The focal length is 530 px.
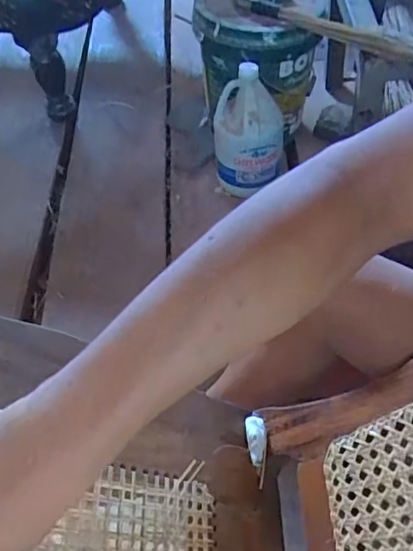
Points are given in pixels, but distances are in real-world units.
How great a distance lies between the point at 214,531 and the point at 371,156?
39.3cm

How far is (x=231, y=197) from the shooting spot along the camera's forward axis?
47.99 inches

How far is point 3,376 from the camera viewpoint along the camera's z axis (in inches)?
16.59

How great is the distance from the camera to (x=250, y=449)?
0.575 metres

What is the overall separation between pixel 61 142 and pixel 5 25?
0.289 metres

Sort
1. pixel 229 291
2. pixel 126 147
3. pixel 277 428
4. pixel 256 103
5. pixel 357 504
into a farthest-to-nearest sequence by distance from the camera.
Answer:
1. pixel 126 147
2. pixel 256 103
3. pixel 277 428
4. pixel 357 504
5. pixel 229 291

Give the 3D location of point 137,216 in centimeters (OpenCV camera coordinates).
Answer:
(-15.7, -13.5, 121.8)

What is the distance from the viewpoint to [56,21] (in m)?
1.253

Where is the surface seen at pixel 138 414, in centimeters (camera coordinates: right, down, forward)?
(-3.5, 7.1, 27.1)

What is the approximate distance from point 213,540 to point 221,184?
2.854ft

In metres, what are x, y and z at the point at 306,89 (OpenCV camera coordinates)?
(0.237, -0.438, 1.241)

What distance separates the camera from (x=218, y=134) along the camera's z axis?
3.955ft

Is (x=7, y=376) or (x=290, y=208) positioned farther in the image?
(x=7, y=376)

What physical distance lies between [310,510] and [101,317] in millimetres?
671

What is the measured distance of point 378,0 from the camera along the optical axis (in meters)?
1.301

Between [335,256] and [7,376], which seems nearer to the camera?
[335,256]

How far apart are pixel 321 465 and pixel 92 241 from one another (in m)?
0.769

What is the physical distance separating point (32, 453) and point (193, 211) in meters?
0.938

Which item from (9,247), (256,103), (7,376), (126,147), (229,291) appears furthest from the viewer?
(126,147)

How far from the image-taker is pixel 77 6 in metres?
1.192

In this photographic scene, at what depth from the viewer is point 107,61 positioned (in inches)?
65.98

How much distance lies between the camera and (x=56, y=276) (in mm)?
1107

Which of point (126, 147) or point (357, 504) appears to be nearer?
point (357, 504)
